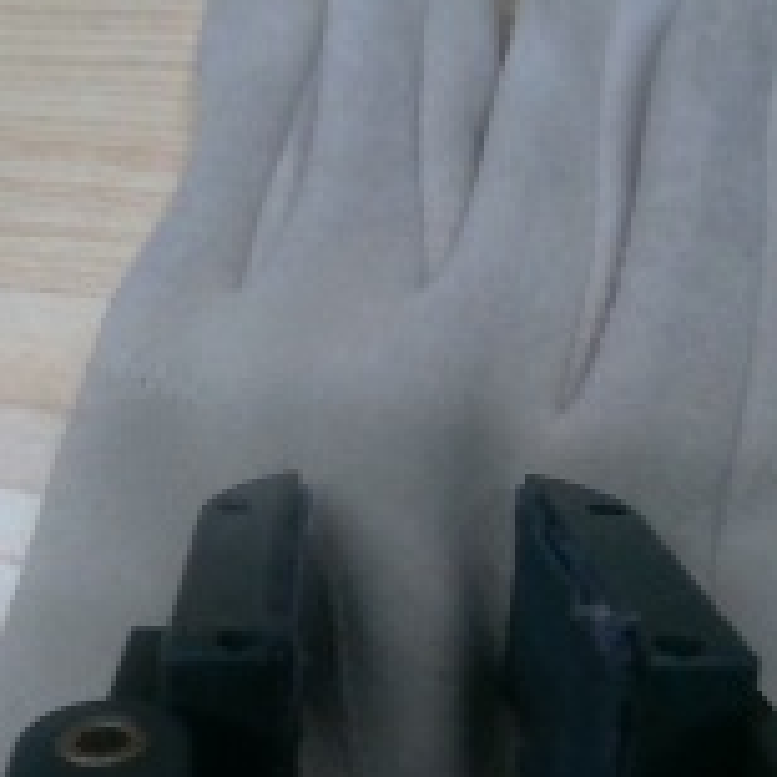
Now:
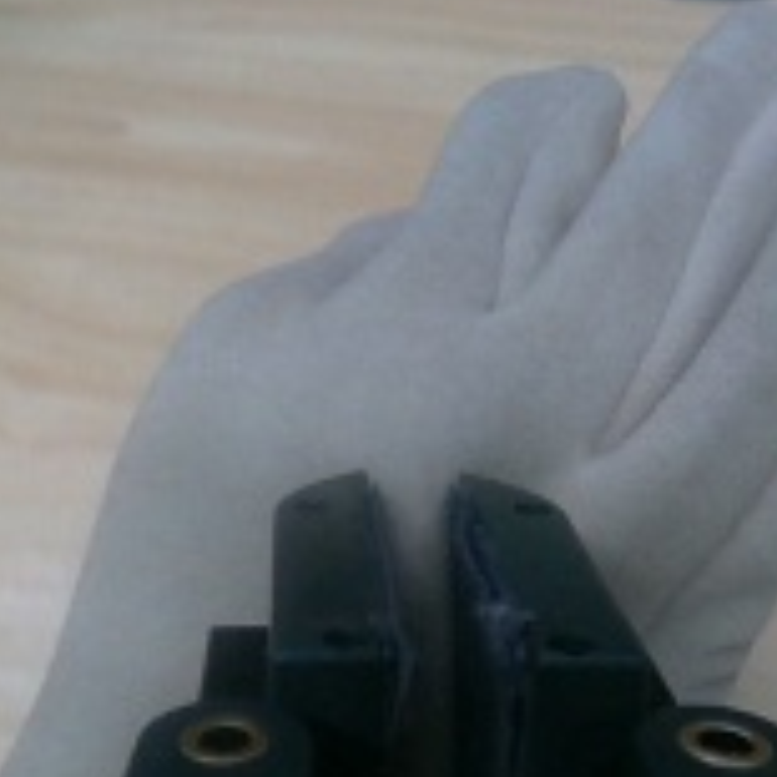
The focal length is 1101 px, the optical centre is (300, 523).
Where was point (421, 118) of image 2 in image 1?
out of view
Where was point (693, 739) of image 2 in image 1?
on the gripper
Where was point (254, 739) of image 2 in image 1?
on the gripper
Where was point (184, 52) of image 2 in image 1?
out of view
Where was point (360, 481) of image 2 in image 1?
moved
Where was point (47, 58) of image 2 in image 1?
out of view
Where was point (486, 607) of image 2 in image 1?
on the gripper
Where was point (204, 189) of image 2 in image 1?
out of view
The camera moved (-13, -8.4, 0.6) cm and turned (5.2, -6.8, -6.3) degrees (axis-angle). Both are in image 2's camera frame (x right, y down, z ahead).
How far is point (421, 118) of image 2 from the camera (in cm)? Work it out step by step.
In image 1: out of view, so can't triangulate
Estimated depth: about 28.1 cm
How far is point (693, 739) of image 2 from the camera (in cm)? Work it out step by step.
In image 1: it moves with the camera, so can't triangulate
Estimated depth: about 7.1 cm
